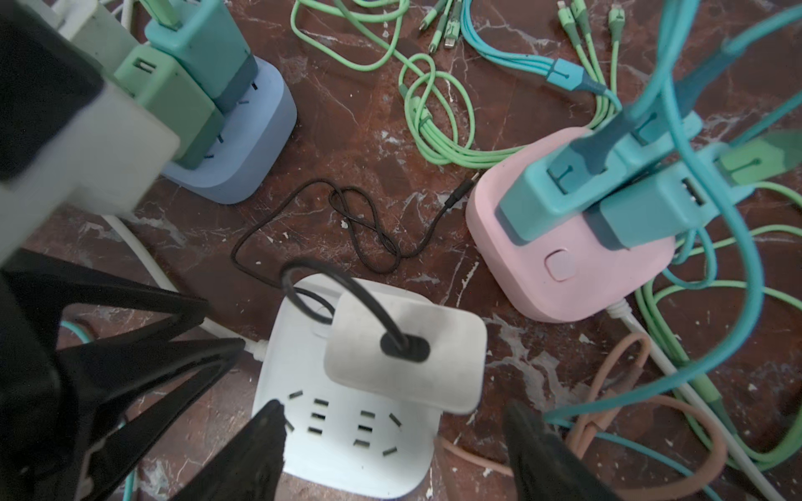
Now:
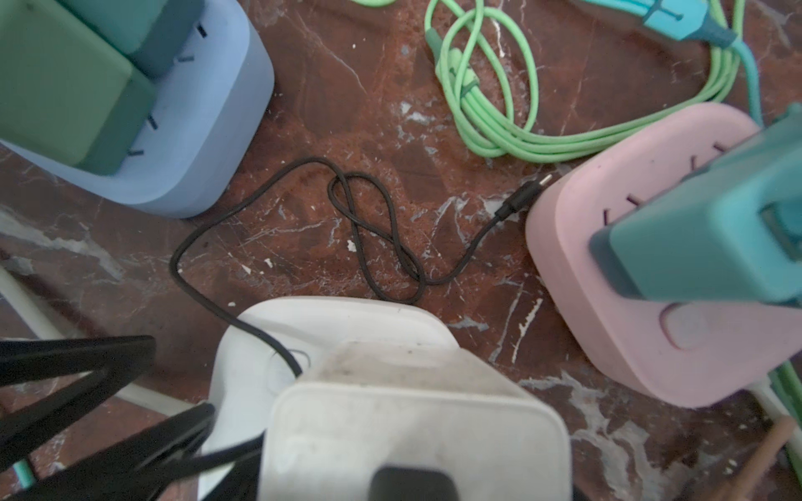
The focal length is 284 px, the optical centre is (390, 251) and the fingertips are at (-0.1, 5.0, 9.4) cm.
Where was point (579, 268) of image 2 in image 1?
[490, 229]
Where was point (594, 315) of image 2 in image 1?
[501, 260]
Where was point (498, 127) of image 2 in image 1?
[445, 145]
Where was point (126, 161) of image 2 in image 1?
[203, 161]
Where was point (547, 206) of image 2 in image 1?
[473, 192]
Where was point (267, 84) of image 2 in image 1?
[292, 119]
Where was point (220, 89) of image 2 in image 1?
[262, 121]
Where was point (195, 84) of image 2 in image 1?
[248, 117]
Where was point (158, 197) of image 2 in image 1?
[219, 183]
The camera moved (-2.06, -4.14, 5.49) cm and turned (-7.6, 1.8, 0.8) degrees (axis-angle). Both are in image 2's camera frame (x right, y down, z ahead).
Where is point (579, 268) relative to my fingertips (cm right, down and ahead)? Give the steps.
In image 1: (490, 229)
Lens distortion: small
Corrected for the turn = (490, 229) rotated by (7.6, -1.8, -0.8) degrees = (481, 190)
Shift in x = 481 - 579 = -98 px
Pixels from centre = 481 - 390 = 91 px
Depth = (focal length × move right - pixels from centre × move ahead) / shift = (284 × (-2.06) - 91 × 5.49) / (-98) = (-585.04 - 499.59) / (-98) = -1084.63 / (-98) = 11.1 cm
Right of the camera = (x - centre x) × depth / focal length = (579 - 390) × 11.1 / 284 = 7.4 cm
Down from the camera = (y - centre y) × depth / focal length = (268 - 251) × 11.1 / 284 = 0.7 cm
From the fingertips = (right, down, depth) - fingertips = (7.4, 0.7, 11.1) - (-0.1, 5.0, 9.4) = (7.5, -4.3, 1.7) cm
Between the fingers? no
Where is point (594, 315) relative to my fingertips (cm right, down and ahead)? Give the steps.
In image 1: (501, 260)
Lens distortion: small
Corrected for the turn = (501, 260) rotated by (7.6, -1.8, -0.8) degrees = (491, 221)
Shift in x = 491 - 594 = -103 px
Pixels from centre = 491 - 390 = 101 px
Depth = (focal length × move right - pixels from centre × move ahead) / shift = (284 × (-2.06) - 101 × 5.49) / (-103) = (-585.04 - 554.49) / (-103) = -1139.53 / (-103) = 11.1 cm
Right of the camera ≈ 8.0 cm
Down from the camera ≈ 2.3 cm
From the fingertips = (right, down, depth) - fingertips = (8.0, 2.3, 11.1) - (-0.1, 5.0, 9.4) = (8.1, -2.7, 1.7) cm
Between the fingers? no
